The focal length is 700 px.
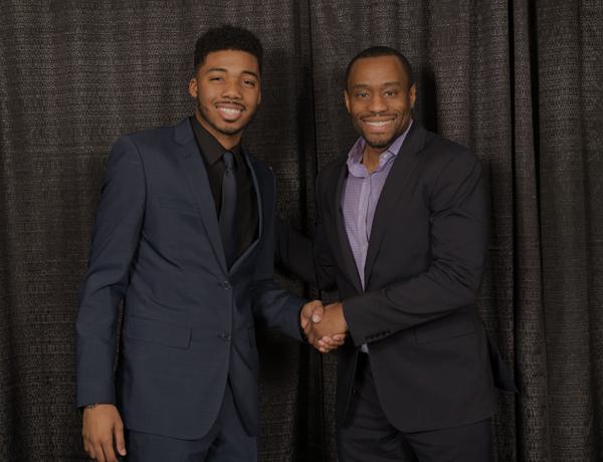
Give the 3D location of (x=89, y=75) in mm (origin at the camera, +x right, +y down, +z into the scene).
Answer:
(-682, -500, 2266)

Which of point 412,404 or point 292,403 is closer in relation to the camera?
point 412,404

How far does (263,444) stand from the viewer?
2.36 m

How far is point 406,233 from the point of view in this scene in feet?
6.18

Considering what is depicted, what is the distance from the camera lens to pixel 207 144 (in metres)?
1.89

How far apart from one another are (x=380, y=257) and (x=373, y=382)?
0.36 m

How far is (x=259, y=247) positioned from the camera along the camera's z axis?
197 cm

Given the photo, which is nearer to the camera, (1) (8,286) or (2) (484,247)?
(2) (484,247)

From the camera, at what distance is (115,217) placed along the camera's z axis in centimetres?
172

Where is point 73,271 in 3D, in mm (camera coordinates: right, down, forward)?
(-741, 132, 2289)

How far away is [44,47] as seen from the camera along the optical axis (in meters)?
2.26

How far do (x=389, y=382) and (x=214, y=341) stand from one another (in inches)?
19.0

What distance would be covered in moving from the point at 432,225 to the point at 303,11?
35.6 inches

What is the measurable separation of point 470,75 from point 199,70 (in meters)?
0.86

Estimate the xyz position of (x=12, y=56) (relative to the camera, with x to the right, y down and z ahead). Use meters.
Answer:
(-0.92, -0.56, 2.24)

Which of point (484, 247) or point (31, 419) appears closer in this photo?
point (484, 247)

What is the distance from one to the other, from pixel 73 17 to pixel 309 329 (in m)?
1.24

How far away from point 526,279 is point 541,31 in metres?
0.77

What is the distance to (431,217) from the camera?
188 centimetres

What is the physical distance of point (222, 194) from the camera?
6.15 feet

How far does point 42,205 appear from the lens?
7.45 feet
